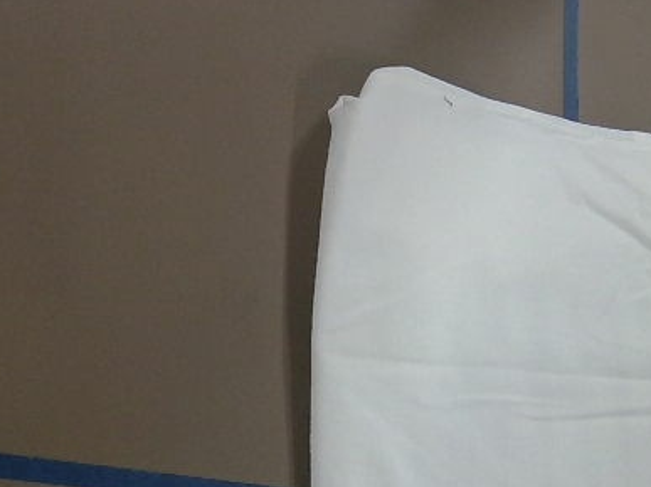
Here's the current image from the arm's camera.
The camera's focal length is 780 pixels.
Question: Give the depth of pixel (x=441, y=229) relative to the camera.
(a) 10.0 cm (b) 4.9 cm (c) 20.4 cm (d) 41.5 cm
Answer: (d)

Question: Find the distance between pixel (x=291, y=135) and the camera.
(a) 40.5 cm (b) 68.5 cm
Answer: (a)

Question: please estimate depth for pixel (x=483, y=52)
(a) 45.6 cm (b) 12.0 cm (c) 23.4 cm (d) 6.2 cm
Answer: (a)

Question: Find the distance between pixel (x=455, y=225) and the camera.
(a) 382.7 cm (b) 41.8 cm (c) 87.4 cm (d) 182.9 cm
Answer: (b)

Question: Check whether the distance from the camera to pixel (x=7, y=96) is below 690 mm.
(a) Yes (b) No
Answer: (a)

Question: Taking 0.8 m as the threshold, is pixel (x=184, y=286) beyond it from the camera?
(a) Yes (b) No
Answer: (b)

